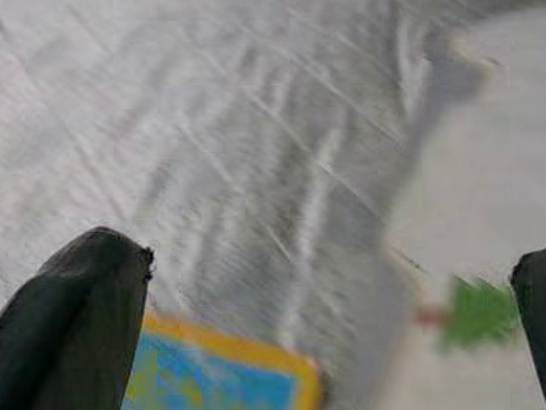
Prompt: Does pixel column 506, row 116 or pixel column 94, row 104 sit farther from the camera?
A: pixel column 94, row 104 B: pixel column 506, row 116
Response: A: pixel column 94, row 104

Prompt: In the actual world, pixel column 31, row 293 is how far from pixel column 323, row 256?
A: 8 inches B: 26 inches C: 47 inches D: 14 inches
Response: D: 14 inches

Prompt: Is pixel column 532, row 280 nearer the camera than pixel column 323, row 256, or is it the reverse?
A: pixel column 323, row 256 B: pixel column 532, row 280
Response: B: pixel column 532, row 280

